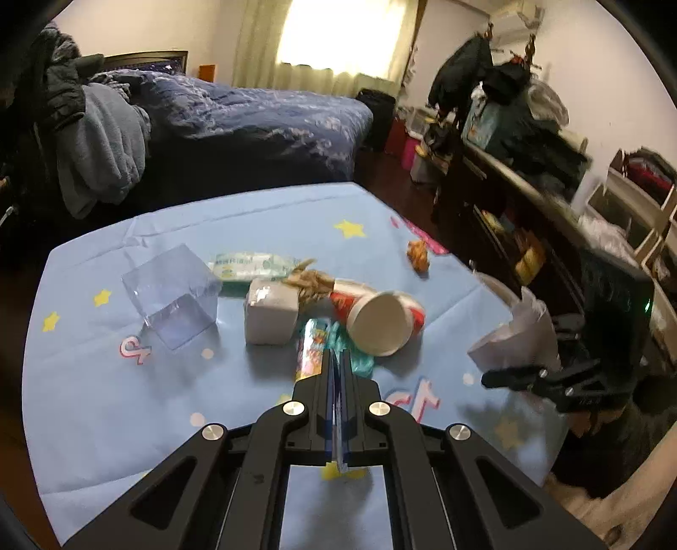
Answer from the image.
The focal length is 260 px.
Could you estimate how far the wet-wipe pack is from the camera? I need it in centimeters. Digits only.

24.2

At which pixel can you see a candy wrapper, and how far away, in centimeters?

[311, 347], 19.9 centimeters

At which pixel can you see a small grey box, and how far away, in centimeters?

[271, 313], 17.6 centimeters

